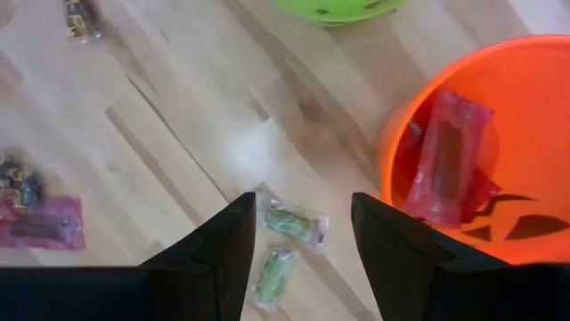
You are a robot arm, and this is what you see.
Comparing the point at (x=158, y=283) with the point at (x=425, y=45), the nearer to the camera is the point at (x=158, y=283).
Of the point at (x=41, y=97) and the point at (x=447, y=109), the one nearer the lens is the point at (x=447, y=109).
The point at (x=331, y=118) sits 27.1 centimetres from the camera.
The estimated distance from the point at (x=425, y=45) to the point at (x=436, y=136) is 8.3 centimetres.
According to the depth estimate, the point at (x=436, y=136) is 24.3 centimetres from the camera.
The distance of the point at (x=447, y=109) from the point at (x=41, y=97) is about 39.4 centimetres.
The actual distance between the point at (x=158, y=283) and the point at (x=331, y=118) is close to 25.0 centimetres.
